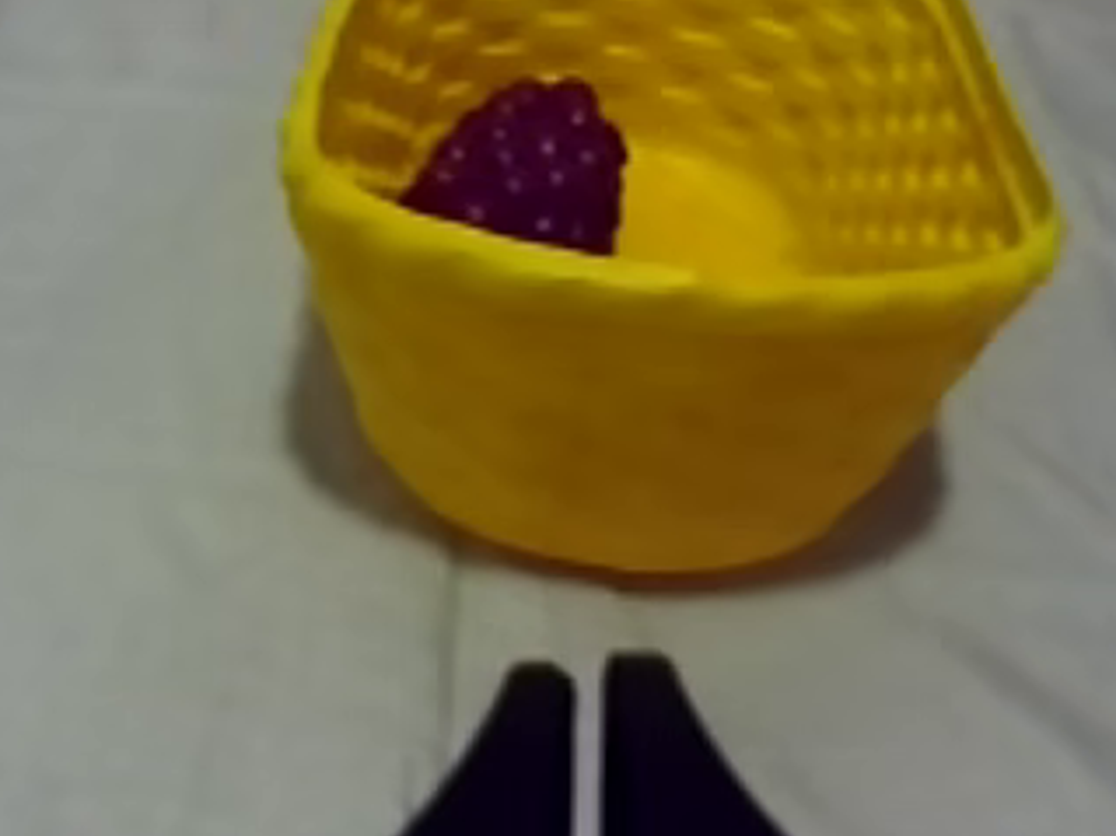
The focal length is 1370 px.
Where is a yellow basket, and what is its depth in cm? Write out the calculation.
Pixel: (641, 404)
Endpoints: (294, 100), (987, 331)
Apparent size = √((987 − 294)² + (331 − 100)²) = 730 px
Actual size ≈ 16.0 cm
Depth = focal length × actual size ÷ apparent size = 1370 × 16.0 ÷ 730 = 30.0 cm
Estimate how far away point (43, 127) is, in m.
0.439
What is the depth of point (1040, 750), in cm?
32.8
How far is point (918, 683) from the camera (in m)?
0.337
